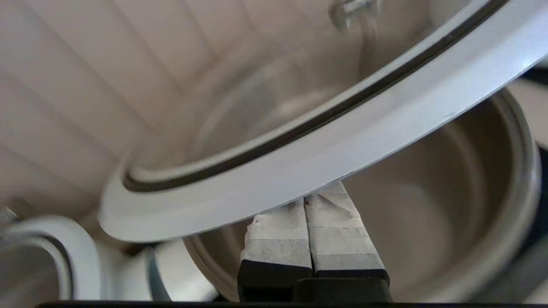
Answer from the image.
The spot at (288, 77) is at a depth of 14.9 in.
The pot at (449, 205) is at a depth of 11.5 in.
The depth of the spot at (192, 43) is 15.1 in.
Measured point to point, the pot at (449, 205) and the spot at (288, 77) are 9.7 in apart.
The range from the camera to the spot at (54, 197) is 16.7 in.
